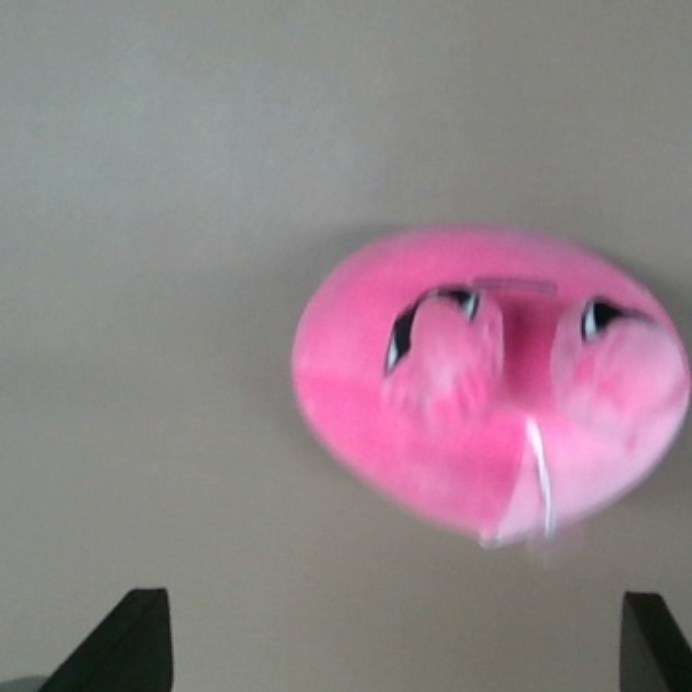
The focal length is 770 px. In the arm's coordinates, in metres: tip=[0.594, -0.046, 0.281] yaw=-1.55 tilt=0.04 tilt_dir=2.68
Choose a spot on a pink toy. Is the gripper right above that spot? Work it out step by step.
Pink toy: at (487, 373)
Going straight down, the gripper lands at: (426, 449)
Gap right in the image ≈ 0.024 m
Gap up in the image ≈ 0.039 m
Image right, in the arm's axes = (cos(yaw), sin(yaw)) = (cos(-1.55), sin(-1.55)) = (0.021, -1.000)
Image up, in the arm's axes = (-sin(yaw), cos(yaw)) = (1.000, 0.021)
Move = gap right × image right + gap up × image up = 0.024 × (0.021, -1.000) + 0.039 × (1.000, 0.021) = (0.040, -0.023) m
Target = tip + move = (0.594, -0.046) + (0.040, -0.023) = (0.634, -0.069) m
Length of the move = √(0.040² + (-0.023)²) = 0.046 m
Lined up (within 0.02 m)? 0.046 ≥ 0.02, so no
